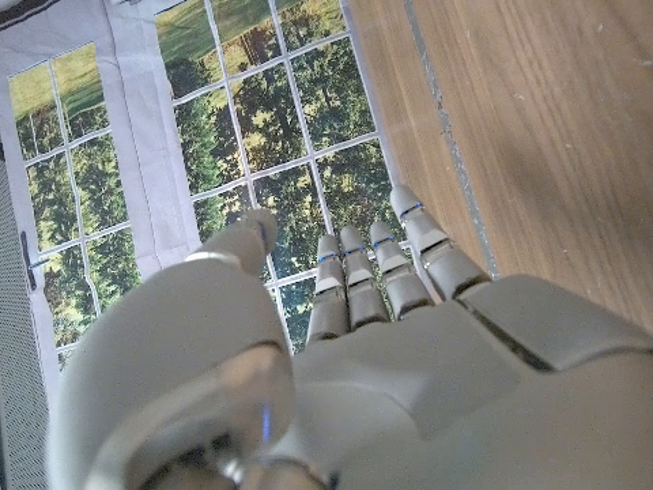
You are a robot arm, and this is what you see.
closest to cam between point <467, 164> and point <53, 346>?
point <467, 164>
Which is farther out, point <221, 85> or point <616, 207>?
point <221, 85>
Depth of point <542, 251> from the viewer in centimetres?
18.5
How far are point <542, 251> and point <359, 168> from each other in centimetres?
40.8
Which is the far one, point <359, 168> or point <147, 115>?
point <147, 115>
